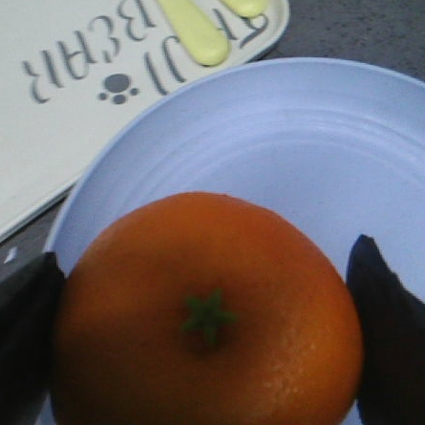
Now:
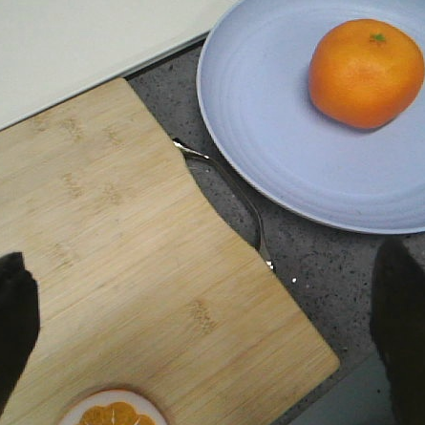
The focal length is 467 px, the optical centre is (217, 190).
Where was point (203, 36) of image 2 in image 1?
[65, 190]
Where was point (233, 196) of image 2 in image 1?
out of view
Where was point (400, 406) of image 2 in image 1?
on the gripper
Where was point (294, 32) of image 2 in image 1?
[216, 163]
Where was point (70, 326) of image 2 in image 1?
out of view
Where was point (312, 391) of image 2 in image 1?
out of view
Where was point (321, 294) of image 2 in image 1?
out of view
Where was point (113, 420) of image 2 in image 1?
out of view
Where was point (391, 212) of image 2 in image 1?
out of view
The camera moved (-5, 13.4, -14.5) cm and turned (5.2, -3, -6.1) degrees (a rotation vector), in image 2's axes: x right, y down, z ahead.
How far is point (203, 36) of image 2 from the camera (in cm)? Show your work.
In image 1: (65, 190)
Lens distortion: small
Corrected for the turn = (65, 190) rotated by (-5.2, 3, 6.1) degrees = (90, 217)
Disparity in y = 217 − 36 = 181 px
Pixels from centre = 217 − 190 = 27 px
Depth = (focal length × move down − pixels from centre × move ahead) / disparity = (467 × 13.4 − 27 × (-14.5)) / 181 = (6257.8 − (-391.5)) / 181 = 6649.3 / 181 = 36.7 cm
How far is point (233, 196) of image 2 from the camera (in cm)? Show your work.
In image 1: out of view, so can't triangulate
Estimated depth ≈ 31.1 cm
